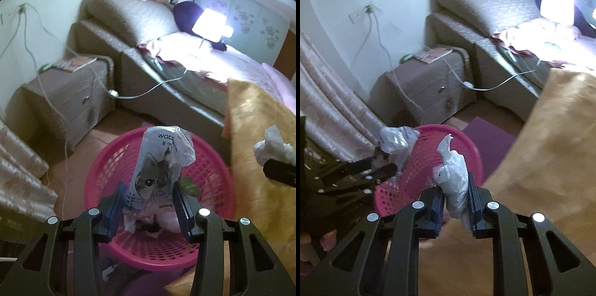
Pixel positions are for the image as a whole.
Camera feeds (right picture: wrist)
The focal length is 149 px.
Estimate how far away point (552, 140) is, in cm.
14.8
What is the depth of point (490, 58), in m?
0.691
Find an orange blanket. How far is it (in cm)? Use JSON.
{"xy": [577, 152], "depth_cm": 13.0}
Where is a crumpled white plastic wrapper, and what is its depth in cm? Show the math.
Position in the image: (454, 173)
Edges: (437, 184), (468, 183)
Span in pixels = √((468 - 437)² + (184 - 183)²) = 31 px
Real span ≈ 2.2 cm
Distance = focal length × real span / span in pixels = 149 × 2.2 / 31 = 10.6 cm
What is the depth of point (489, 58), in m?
0.703
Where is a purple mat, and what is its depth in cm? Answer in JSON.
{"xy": [490, 138], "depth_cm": 45.3}
